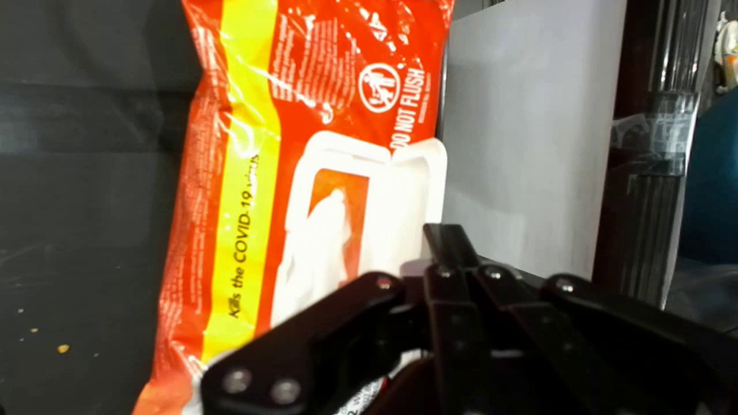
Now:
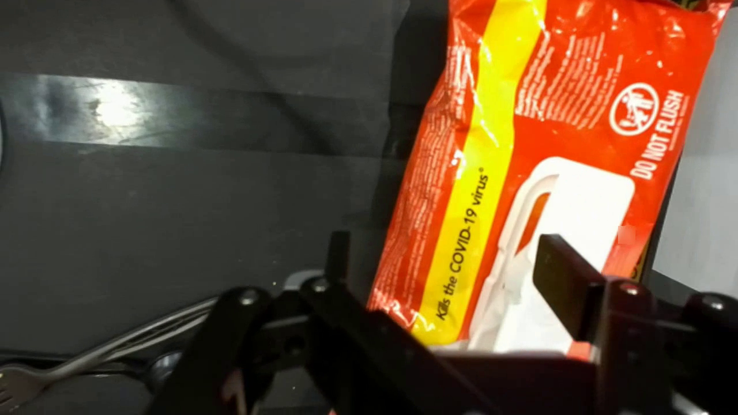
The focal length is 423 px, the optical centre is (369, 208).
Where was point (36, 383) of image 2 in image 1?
out of view
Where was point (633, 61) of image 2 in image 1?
[367, 43]
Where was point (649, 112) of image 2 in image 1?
[393, 89]
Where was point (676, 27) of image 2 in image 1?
[404, 9]
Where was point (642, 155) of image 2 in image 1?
[395, 128]
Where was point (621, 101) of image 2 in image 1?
[364, 81]
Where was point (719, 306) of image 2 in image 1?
on the gripper
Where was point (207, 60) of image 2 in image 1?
out of view
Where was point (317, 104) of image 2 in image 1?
[49, 95]
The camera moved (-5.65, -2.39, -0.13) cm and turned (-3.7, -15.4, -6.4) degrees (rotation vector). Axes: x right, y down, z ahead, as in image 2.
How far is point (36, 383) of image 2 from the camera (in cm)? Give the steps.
Match in image 1: out of view, so can't triangulate
Estimated depth ~ 22.9 cm
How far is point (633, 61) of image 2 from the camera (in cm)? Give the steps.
Match in image 1: (367, 43)
Lens distortion: small
Corrected for the turn = (367, 43) rotated by (3.7, 15.4, 6.4) degrees = (507, 10)
Shift in x = 507 - 633 = -126 px
Pixels from centre = 507 - 369 = 138 px
Depth = (focal length * move right - pixels from centre * move ahead) / shift = (423 * (-5.65) - 138 * (-0.13)) / (-126) = (-2389.95 - (-17.94)) / (-126) = -2372.01 / (-126) = 18.8 cm
